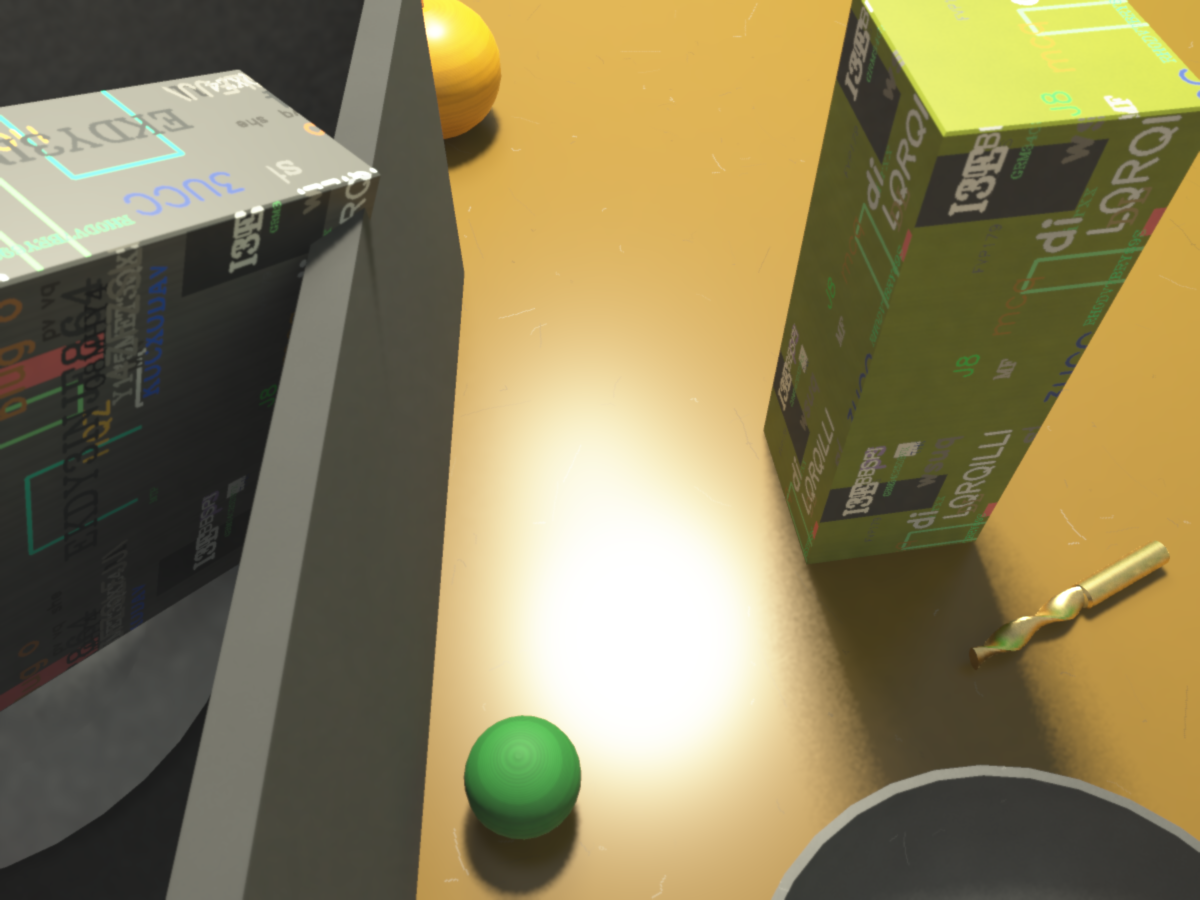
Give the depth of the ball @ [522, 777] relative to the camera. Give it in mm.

310 mm.

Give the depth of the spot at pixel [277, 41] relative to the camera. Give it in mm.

388 mm.

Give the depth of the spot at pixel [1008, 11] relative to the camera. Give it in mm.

269 mm.

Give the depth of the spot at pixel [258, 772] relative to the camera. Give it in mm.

180 mm.

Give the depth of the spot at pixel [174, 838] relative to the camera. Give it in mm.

334 mm.

